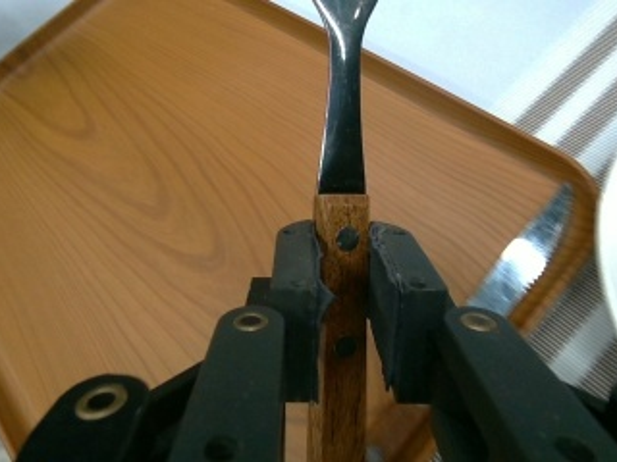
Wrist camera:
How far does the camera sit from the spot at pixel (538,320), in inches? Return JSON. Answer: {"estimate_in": 6.4}
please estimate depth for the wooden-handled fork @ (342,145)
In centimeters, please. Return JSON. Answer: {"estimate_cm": 9.2}
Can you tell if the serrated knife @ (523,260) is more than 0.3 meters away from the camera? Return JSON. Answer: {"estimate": false}
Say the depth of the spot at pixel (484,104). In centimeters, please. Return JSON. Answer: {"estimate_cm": 22.3}
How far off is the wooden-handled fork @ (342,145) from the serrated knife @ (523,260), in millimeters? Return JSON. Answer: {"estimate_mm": 125}
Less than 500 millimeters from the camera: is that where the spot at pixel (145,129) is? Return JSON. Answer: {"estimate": true}
